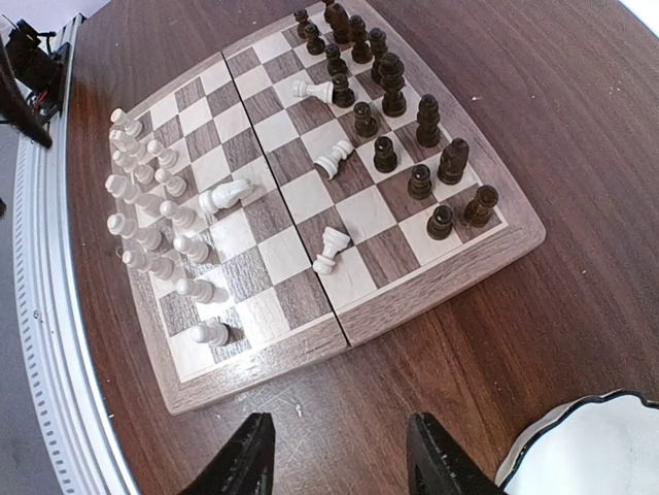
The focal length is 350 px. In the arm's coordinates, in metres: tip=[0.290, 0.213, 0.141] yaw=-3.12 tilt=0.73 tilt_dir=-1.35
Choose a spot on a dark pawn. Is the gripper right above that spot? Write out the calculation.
Dark pawn: pixel (454, 157)
Spot straight below the gripper: (375, 385)
Offset right in the image ~ 0.055 m
Offset up in the image ~ 0.124 m
Image right, in the arm's axes = (cos(yaw), sin(yaw)) = (cos(-3.12), sin(-3.12)) = (-1.000, -0.022)
Image up, in the arm's axes = (-sin(yaw), cos(yaw)) = (0.022, -1.000)
Move = offset right * image right + offset up * image up = 0.055 * (-1.000, -0.022) + 0.124 * (0.022, -1.000) = (-0.052, -0.125) m
New position = tip + move = (0.290, 0.213) + (-0.052, -0.125) = (0.238, 0.088) m
Length of the move = sqrt((-0.052)**2 + (-0.125)**2) = 0.135 m
Lined up (within 0.02 m)? 0.135 >= 0.02, so no
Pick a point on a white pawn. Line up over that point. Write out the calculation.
White pawn: pixel (340, 152)
Spot straight below the gripper: (375, 385)
Offset right in the image ~ -0.013 m
Offset up in the image ~ 0.148 m
Image right, in the arm's axes = (cos(yaw), sin(yaw)) = (cos(-3.12), sin(-3.12)) = (-1.000, -0.022)
Image up, in the arm's axes = (-sin(yaw), cos(yaw)) = (0.022, -1.000)
Move = offset right * image right + offset up * image up = -0.013 * (-1.000, -0.022) + 0.148 * (0.022, -1.000) = (0.016, -0.148) m
New position = tip + move = (0.290, 0.213) + (0.016, -0.148) = (0.306, 0.065) m
Length of the move = sqrt(0.016**2 + (-0.148)**2) = 0.149 m
Lined up already (within 0.02 m)? 0.149 >= 0.02, so no
